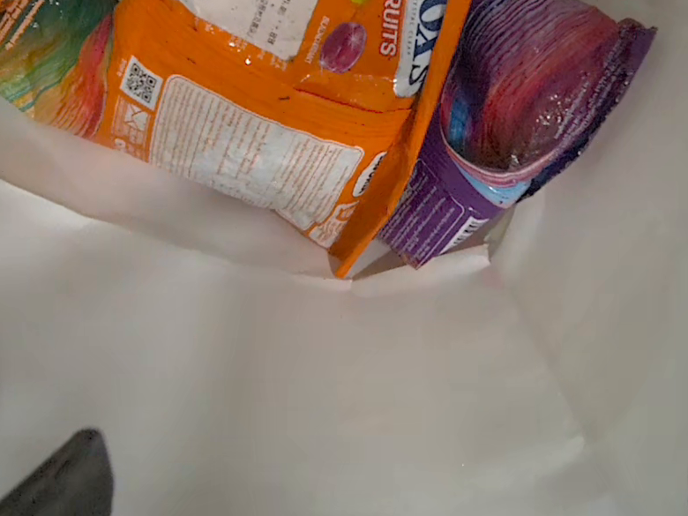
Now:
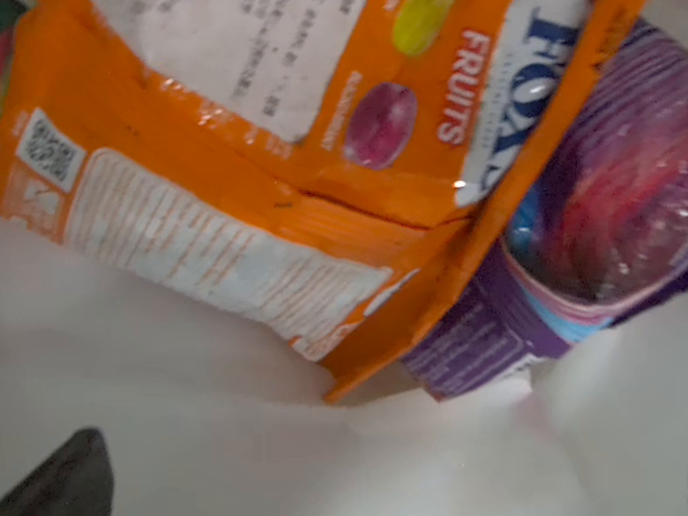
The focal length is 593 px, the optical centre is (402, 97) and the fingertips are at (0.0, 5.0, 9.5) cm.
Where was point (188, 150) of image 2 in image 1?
[225, 69]
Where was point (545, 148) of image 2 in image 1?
[448, 51]
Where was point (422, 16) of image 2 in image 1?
out of view
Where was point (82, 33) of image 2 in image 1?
[157, 4]
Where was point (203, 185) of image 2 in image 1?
[235, 92]
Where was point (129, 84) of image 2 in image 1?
[186, 29]
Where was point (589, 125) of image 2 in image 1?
[492, 49]
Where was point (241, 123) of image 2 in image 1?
[254, 48]
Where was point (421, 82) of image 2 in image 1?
[367, 19]
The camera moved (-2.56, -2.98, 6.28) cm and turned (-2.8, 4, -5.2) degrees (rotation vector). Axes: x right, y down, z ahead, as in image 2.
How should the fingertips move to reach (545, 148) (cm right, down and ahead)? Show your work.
Same point in image 1: (448, 51)
Lens distortion: small
Without the rotation = (448, 51) rotated by (2.8, -4, 5.2) degrees = (412, 24)
Parallax in x = 412 - 545 = -133 px
Pixels from centre = 412 - 402 = 10 px
Depth = (focal length · move right - pixels from centre · move ahead) / parallax = (593 · (-2.56) - 10 · 6.28) / (-133) = (-1518.08 - 62.8) / (-133) = -1580.88 / (-133) = 11.9 cm
Right of the camera = (x - centre x) · depth / focal length = (545 - 402) · 11.9 / 593 = 2.9 cm
Down from the camera = (y - centre y) · depth / focal length = (148 - 97) · 11.9 / 593 = 1.0 cm
From the fingertips = (right, down, depth) - fingertips = (2.9, 1.0, 11.9) - (0.0, 5.0, 9.5) = (2.9, -4.0, 2.4) cm
Between the fingers? no
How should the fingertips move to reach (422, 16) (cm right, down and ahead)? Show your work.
Same point in image 1: out of view, so can't triangulate
Depth by eye ≈ 11.9 cm
Right of the camera = (x - centre x) · depth / focal length = (422 - 402) · 11.9 / 593 = 0.4 cm
Down from the camera = (y - centre y) · depth / focal length = (16 - 97) · 11.9 / 593 = -1.6 cm
From the fingertips = (right, down, depth) - fingertips = (0.4, -1.6, 11.9) - (0.0, 5.0, 9.5) = (0.4, -6.6, 2.4) cm
Between the fingers? no
